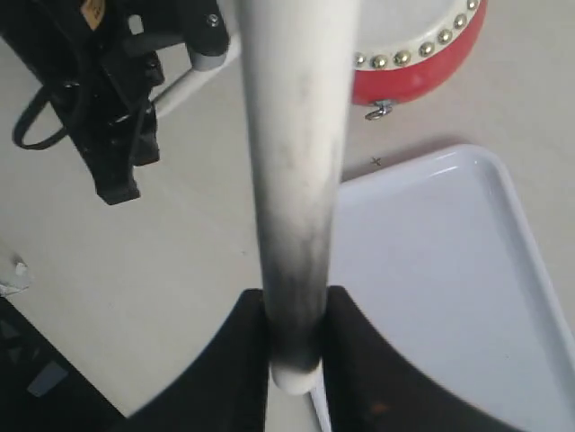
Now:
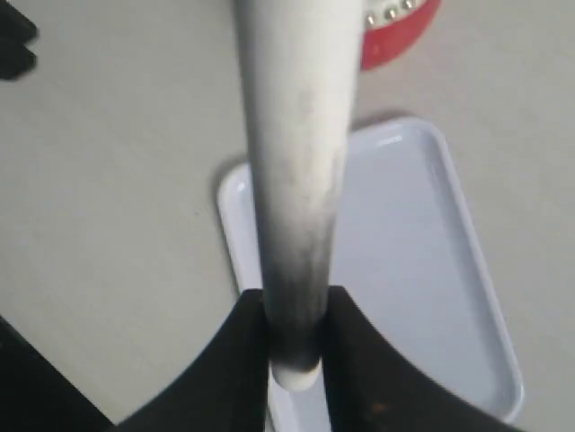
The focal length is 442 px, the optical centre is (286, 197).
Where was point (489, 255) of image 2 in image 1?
[562, 292]
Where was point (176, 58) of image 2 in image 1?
[218, 93]
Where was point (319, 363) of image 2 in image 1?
on the gripper
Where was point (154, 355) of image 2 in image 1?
hidden
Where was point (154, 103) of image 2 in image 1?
[198, 141]
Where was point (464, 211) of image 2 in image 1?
[533, 245]
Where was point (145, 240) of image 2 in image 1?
[195, 279]
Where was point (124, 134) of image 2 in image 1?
[170, 173]
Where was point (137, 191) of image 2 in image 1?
[186, 230]
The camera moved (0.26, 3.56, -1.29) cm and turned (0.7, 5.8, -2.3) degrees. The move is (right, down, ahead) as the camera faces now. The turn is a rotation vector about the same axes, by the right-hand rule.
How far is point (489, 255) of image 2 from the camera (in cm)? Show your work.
Same point in image 1: (562, 292)
Lens distortion: small
Corrected for the turn = (562, 292) rotated by (-0.7, -5.8, 2.3) degrees = (500, 302)
Shift in y = 302 - 255 = 47 px
Pixels from centre = 302 - 197 = 105 px
Depth = (focal length · move down - pixels from centre · move ahead) / shift = (442 · 3.56 - 105 · (-1.29)) / 47 = (1573.52 - (-135.45)) / 47 = 1708.97 / 47 = 36.4 cm
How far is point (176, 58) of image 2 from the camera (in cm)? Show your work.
Same point in image 1: (218, 93)
Lens distortion: small
Corrected for the turn = (218, 93) rotated by (-0.7, -5.8, 2.3) degrees = (176, 93)
Shift in y = 93 - 58 = 35 px
Pixels from centre = 93 - 197 = -104 px
Depth = (focal length · move down - pixels from centre · move ahead) / shift = (442 · 3.56 - (-104) · (-1.29)) / 35 = (1573.52 - 134.16) / 35 = 1439.36 / 35 = 41.1 cm
